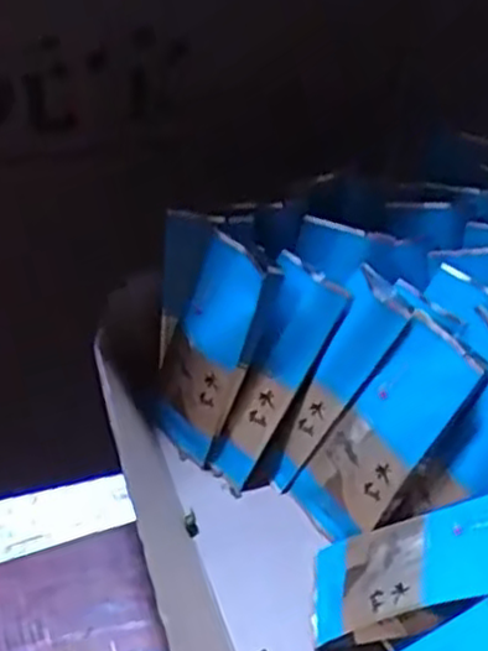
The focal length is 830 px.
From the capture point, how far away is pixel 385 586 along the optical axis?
400 millimetres

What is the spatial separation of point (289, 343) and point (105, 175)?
0.593 feet

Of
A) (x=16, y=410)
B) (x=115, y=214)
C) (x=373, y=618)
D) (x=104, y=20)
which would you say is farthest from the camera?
(x=16, y=410)

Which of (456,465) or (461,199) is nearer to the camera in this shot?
(456,465)

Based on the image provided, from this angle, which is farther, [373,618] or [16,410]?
[16,410]

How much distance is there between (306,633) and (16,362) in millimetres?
339

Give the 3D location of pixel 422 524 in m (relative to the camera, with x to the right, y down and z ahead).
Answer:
(0.088, 0.098, 0.414)

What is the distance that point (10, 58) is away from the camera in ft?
1.446

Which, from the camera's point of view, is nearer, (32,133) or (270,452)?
(270,452)

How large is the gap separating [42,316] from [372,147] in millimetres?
272

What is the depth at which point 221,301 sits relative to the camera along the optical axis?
1.499ft

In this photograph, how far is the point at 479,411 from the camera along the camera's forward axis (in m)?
0.413

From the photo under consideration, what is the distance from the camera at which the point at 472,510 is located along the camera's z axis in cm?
40.6

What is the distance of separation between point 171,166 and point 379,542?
273 millimetres

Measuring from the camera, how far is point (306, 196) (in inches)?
18.91

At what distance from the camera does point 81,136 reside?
543 mm

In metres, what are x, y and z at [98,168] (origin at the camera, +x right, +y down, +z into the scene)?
(-0.096, -0.103, 0.545)

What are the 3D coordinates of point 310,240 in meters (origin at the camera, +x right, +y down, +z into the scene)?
(0.037, -0.048, 0.475)

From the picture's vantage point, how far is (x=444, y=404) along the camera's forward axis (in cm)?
41.4

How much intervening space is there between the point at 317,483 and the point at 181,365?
0.101 meters

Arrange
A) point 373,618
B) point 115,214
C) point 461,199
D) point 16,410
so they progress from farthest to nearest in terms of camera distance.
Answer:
point 16,410 > point 115,214 > point 461,199 > point 373,618

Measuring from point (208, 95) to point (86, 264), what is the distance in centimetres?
14.7

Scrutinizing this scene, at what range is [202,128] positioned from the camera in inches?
20.97
